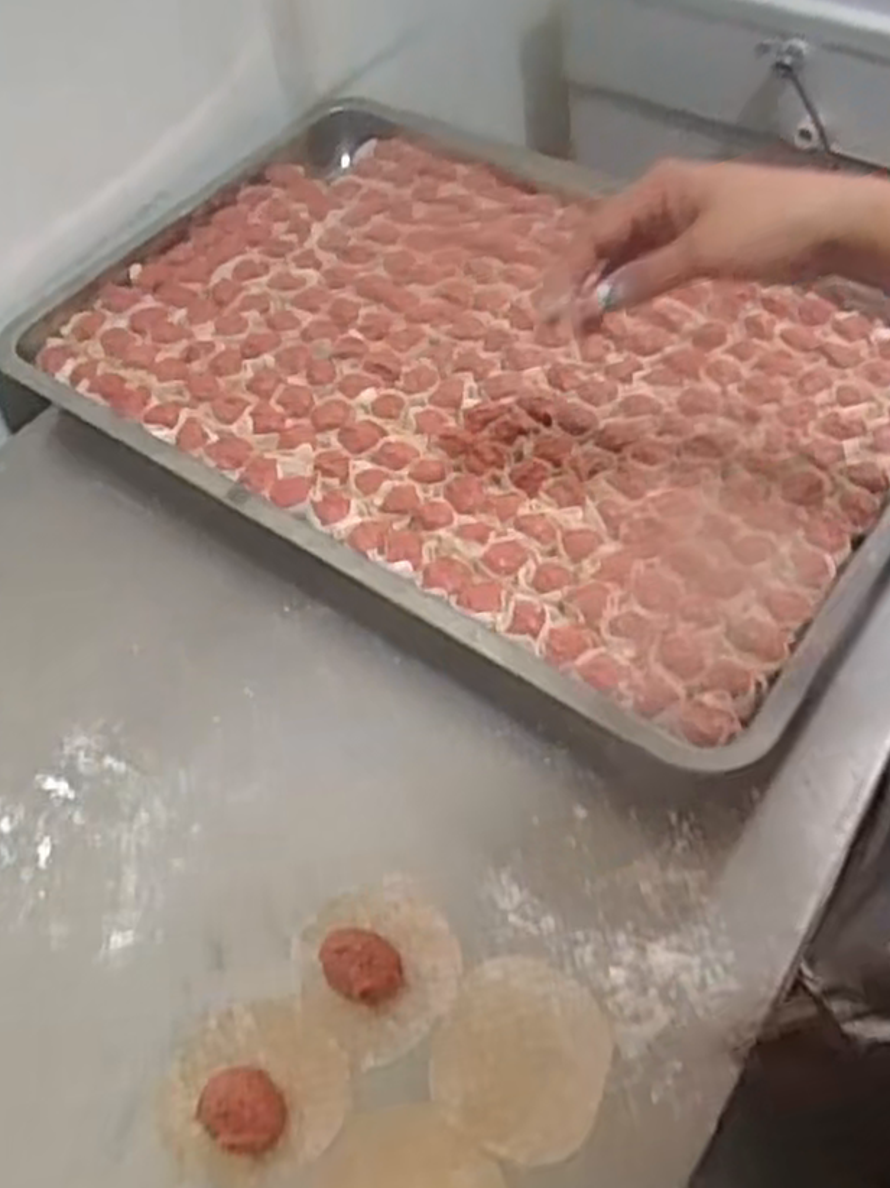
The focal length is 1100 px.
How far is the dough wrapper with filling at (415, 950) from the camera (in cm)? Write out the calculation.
Edge pixels: (329, 902), (425, 1036)
Physical size ≈ 8.0 cm
Apparent size = sqrt((425 - 329)^2 + (1036 - 902)^2) = 165 px
Distance = focal length * physical size / apparent size = 1100 * 8.0 / 165 = 53.3 cm
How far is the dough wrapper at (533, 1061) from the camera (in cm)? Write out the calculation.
Edge pixels: (521, 956), (521, 1167)
Physical size ≈ 9.7 cm
Apparent size = 1167 - 956 = 211 px
Distance = focal length * physical size / apparent size = 1100 * 9.7 / 211 = 50.6 cm
